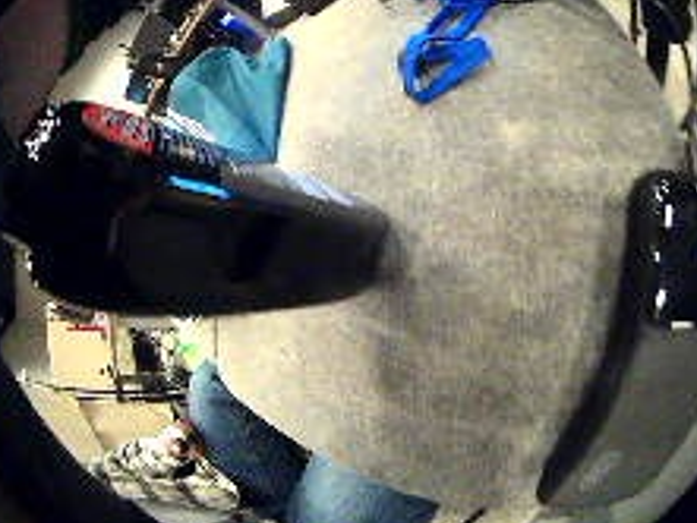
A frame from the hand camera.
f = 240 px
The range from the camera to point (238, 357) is 23.9 cm.
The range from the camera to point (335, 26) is 18.1 cm.
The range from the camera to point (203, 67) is 19.2 cm.
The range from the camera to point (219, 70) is 20.5 cm.
